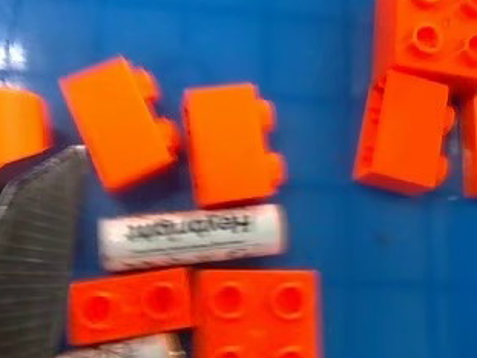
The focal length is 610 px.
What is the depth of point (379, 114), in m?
0.17
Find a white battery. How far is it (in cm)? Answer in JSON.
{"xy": [178, 238], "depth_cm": 14.6}
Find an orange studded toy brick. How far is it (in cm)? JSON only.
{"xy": [256, 335], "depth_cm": 14.3}
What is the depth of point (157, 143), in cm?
15.1
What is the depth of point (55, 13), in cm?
17.0
